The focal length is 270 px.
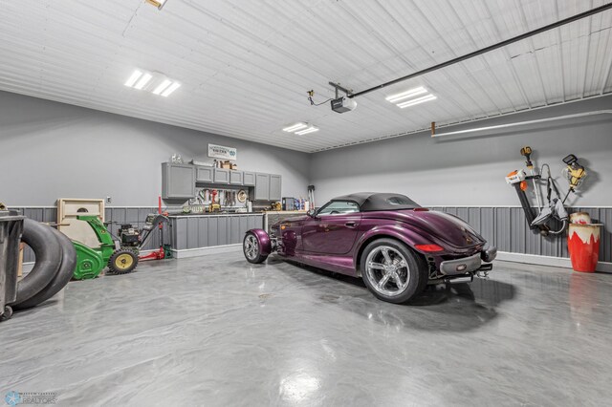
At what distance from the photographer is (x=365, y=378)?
65.7 inches

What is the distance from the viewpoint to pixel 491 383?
1.62 metres

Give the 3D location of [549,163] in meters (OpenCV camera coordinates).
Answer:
(4.90, -0.80, 5.36)

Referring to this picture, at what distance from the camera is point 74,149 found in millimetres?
5312

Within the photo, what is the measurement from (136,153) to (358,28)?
17.9 ft

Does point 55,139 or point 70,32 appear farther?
point 55,139

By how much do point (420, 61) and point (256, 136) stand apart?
4.99m

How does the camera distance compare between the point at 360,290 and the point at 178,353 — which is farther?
the point at 360,290

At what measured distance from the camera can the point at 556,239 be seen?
5.17 meters

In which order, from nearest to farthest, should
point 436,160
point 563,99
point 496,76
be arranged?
point 496,76, point 563,99, point 436,160

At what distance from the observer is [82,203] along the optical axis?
532 cm

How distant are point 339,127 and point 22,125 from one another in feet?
20.9

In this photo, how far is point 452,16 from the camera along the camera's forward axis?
2895 millimetres

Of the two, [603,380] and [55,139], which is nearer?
[603,380]

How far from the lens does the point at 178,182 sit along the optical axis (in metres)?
6.45

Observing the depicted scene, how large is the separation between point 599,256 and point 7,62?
995 centimetres

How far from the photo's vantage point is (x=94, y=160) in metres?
5.54

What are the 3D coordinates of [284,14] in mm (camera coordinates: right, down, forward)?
(-233, -2042, 2877)

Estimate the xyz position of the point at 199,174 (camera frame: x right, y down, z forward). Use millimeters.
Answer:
(-2725, -745, 6801)

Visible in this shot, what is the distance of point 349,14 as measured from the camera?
2889 millimetres

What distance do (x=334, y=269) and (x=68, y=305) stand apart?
3.16 meters

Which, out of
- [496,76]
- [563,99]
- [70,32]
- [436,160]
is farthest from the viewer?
[436,160]

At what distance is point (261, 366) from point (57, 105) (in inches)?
250
